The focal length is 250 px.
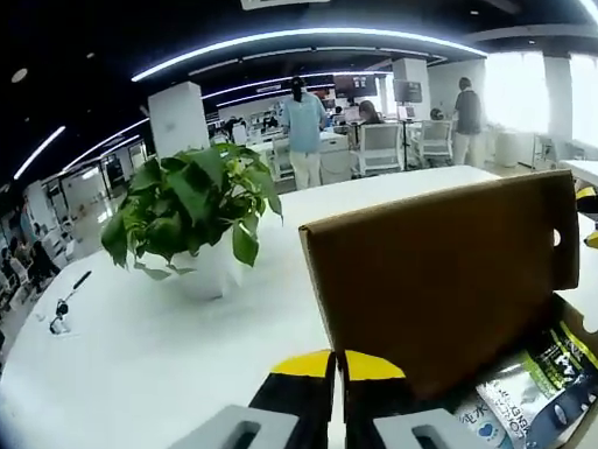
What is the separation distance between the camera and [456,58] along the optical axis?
3.902 m

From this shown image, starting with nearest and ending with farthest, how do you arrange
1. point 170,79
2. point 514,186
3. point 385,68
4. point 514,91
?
point 514,186, point 514,91, point 170,79, point 385,68

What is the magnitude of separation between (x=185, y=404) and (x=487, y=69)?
6.030 m

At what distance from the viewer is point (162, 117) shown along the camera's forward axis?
4.391 meters

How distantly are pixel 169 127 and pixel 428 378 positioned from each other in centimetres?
573.3

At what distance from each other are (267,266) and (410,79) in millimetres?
5958

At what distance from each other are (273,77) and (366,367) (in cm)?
657.7

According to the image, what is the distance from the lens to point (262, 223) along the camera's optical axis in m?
0.777

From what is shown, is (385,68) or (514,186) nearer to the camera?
(514,186)

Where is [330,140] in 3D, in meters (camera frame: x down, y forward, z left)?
(-1.013, 2.832, -0.355)

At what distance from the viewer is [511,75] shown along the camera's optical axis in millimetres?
2683

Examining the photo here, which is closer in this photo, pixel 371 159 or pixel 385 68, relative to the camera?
pixel 371 159

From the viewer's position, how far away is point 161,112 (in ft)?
14.266

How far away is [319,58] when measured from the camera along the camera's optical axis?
4.776 meters

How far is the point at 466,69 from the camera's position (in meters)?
3.708

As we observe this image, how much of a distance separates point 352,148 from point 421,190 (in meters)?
2.156

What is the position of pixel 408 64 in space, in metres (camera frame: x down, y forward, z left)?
(-3.829, 4.465, -2.373)

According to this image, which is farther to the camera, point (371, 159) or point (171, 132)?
point (171, 132)

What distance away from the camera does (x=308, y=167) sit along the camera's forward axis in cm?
276.4

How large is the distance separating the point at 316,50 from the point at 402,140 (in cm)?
271.6

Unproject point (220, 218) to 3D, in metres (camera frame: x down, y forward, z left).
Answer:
(-0.010, 0.392, 0.129)

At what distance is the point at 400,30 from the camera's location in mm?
2950

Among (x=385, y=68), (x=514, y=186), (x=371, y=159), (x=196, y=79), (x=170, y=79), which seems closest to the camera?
(x=514, y=186)
